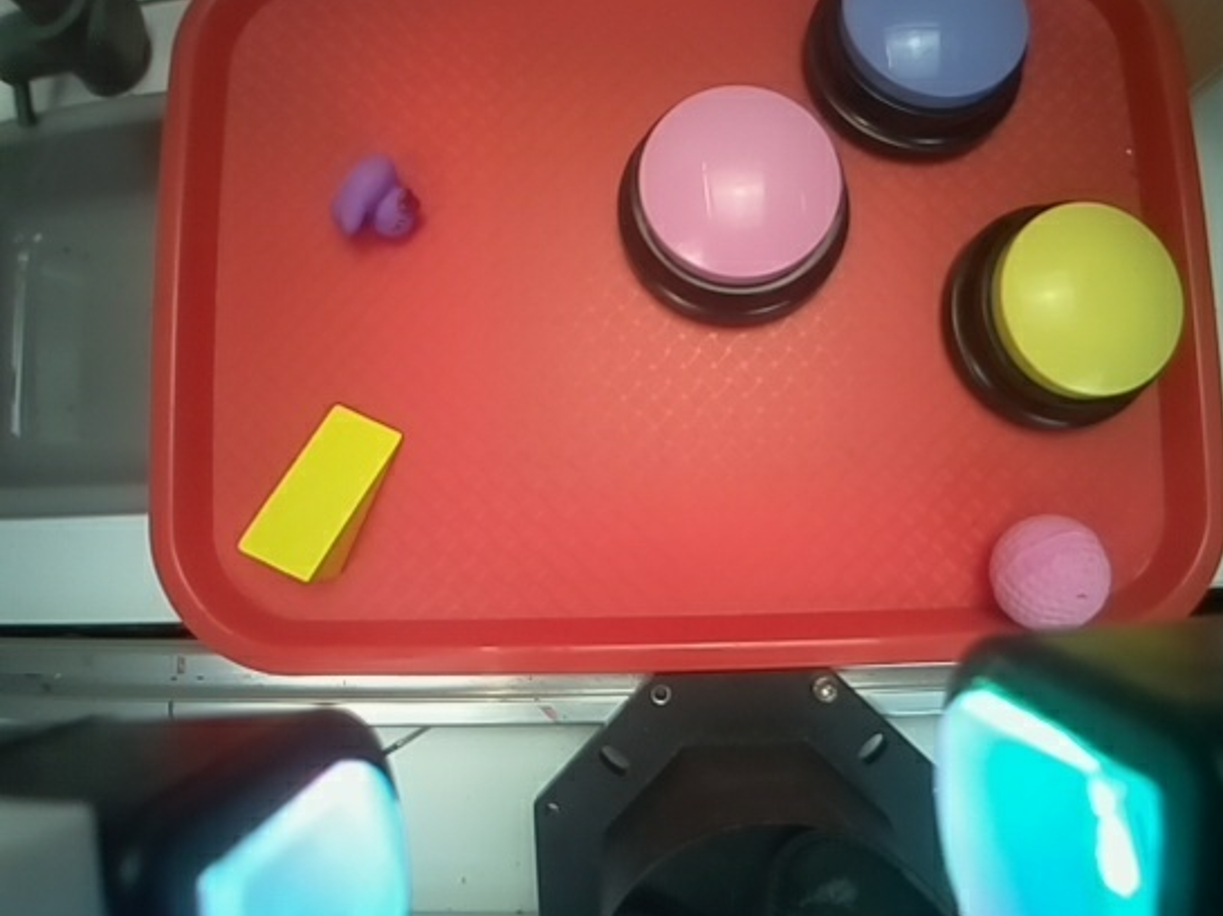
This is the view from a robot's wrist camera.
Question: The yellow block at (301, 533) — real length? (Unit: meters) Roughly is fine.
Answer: 0.07

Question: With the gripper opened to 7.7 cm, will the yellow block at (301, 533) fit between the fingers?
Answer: yes

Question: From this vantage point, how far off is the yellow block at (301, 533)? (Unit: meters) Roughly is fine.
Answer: 0.28

